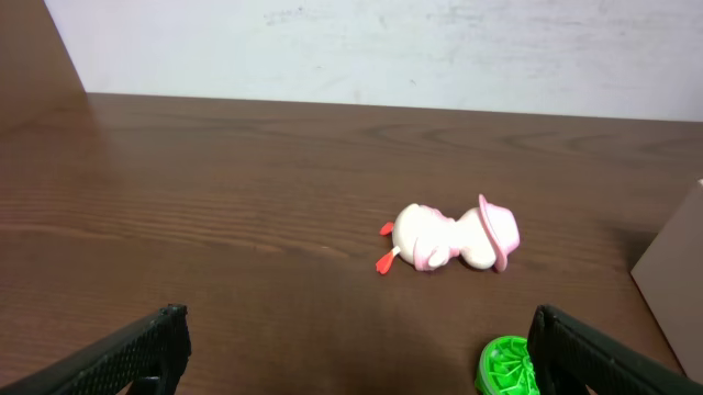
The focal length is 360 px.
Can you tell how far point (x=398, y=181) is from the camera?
Somewhere near 423mm.
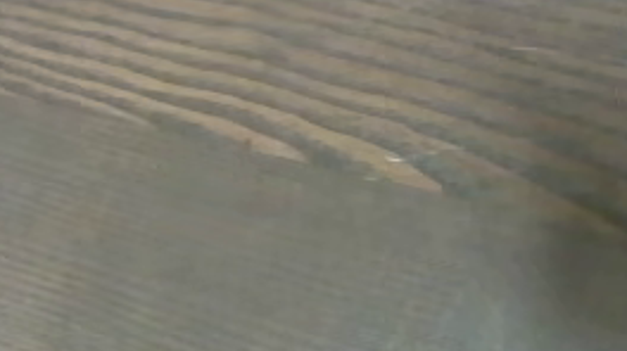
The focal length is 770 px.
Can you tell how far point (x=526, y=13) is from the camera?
Somewhere near 320mm.
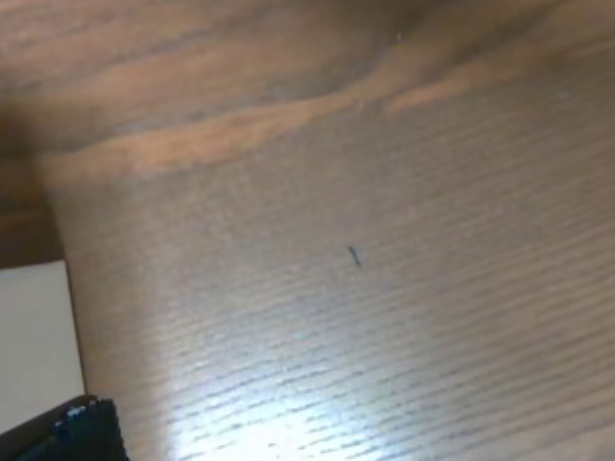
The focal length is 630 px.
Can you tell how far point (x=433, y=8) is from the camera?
Somewhere near 243mm.
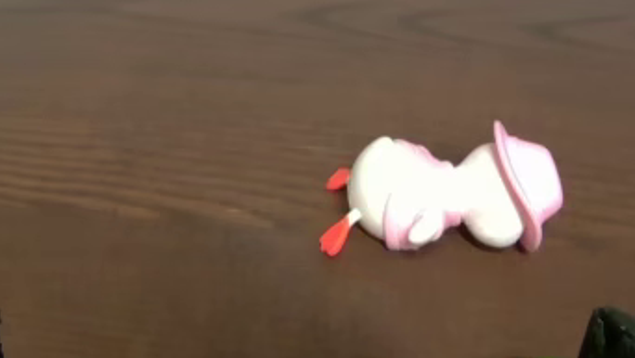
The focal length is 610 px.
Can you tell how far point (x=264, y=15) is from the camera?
Somewhere near 510mm.
